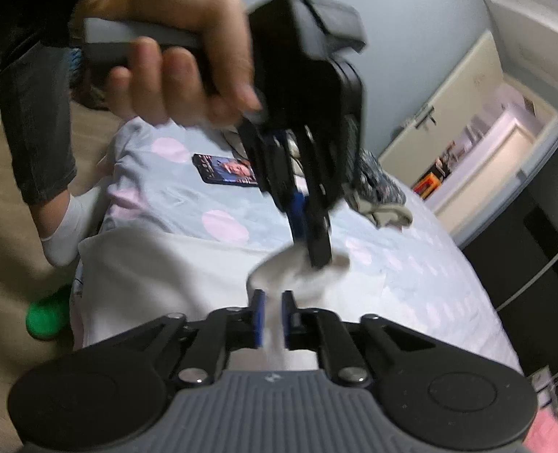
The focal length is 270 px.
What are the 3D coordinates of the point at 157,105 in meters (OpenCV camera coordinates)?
(-0.068, -0.069, 0.133)

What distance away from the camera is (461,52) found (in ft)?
5.458

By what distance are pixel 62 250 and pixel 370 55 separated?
2132 millimetres

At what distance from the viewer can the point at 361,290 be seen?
0.450 metres

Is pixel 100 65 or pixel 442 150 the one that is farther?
pixel 442 150

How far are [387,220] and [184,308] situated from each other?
621 mm

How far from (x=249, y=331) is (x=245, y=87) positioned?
0.407ft

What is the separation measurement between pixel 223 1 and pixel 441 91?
2.493 m

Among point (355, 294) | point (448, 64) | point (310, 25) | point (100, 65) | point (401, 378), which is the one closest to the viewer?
point (401, 378)

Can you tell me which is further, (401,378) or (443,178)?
(443,178)

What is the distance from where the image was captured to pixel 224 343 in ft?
0.245

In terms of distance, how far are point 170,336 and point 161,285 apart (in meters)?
0.214

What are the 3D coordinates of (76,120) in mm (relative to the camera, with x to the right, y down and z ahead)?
(-977, -518, 973)

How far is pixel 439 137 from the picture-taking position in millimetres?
2300

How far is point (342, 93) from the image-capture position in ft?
0.429

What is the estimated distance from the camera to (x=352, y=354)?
6.6cm

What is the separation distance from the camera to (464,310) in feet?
2.547

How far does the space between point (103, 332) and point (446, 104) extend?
2.751 metres

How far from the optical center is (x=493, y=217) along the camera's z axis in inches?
77.66

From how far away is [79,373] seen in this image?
45 mm

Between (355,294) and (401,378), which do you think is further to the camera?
(355,294)

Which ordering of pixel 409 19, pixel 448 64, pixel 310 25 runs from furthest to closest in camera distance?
pixel 448 64 → pixel 409 19 → pixel 310 25

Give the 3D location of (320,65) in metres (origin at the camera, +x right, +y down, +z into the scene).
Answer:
(0.024, -0.089, 0.132)
